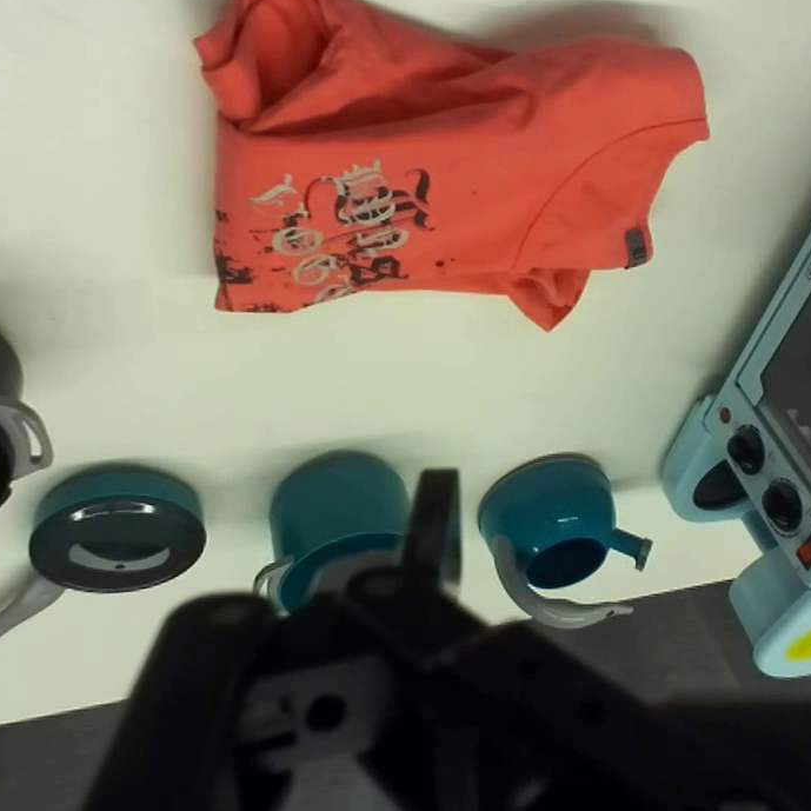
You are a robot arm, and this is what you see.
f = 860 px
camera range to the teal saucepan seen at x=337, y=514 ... 61.2 cm
